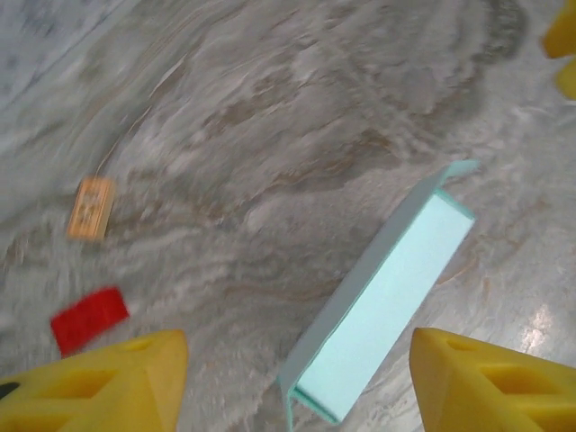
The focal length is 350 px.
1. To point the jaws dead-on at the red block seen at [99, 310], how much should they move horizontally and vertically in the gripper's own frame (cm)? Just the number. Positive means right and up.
-16.8, -13.1
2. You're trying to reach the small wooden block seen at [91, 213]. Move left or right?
left
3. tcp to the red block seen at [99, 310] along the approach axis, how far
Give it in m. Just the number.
0.165
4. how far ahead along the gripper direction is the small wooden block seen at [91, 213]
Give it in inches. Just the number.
9.1
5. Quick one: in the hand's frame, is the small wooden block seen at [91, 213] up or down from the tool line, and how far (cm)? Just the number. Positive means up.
-7.0
